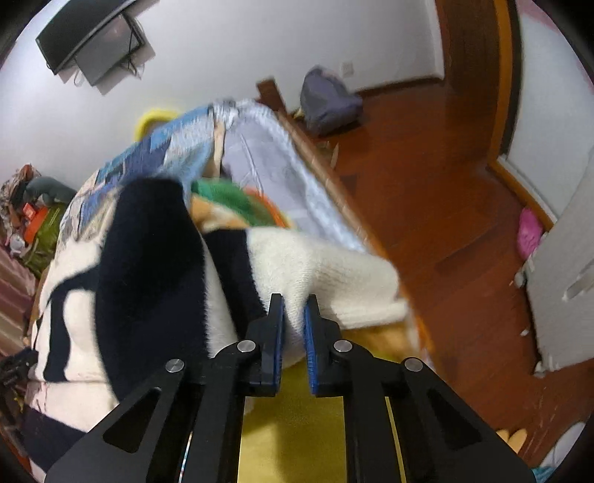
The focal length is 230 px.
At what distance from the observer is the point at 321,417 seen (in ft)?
0.36

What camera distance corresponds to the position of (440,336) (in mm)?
549

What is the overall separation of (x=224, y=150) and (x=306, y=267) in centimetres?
33.5

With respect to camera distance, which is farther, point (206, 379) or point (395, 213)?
point (395, 213)

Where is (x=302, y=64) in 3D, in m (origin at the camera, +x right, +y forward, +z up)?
(0.077, 1.088, 1.128)

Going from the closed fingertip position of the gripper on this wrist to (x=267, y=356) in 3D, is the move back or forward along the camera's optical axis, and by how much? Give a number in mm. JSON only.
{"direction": "back", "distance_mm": 54}

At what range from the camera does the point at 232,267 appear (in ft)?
0.46

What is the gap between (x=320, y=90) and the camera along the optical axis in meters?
1.04

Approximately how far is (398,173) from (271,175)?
79.3 centimetres

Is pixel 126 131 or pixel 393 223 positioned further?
pixel 126 131

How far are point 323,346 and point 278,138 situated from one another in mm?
447

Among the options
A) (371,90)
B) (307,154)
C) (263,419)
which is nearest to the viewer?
(263,419)

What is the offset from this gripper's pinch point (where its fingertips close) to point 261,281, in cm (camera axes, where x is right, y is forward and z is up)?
(-1.7, 0.1, 1.6)

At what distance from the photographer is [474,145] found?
0.84 metres

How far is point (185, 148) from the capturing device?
429 millimetres

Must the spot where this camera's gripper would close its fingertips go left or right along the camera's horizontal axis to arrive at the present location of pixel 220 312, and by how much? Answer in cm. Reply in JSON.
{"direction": "left", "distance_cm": 3.9}

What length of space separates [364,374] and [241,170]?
322 millimetres

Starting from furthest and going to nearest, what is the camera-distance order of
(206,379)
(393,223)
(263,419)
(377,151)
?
(377,151), (393,223), (263,419), (206,379)

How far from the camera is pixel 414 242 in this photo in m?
0.72

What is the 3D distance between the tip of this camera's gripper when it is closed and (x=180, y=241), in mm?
78

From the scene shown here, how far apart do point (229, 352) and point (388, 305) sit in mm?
102

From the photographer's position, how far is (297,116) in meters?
1.31

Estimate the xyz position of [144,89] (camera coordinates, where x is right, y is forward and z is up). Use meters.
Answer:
(-0.857, 0.907, 0.927)

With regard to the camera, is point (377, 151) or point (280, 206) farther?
point (377, 151)

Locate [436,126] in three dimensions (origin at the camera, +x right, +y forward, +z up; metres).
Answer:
(0.840, 0.981, 0.685)

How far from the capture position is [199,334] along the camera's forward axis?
0.345 feet

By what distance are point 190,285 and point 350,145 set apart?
45.41 inches
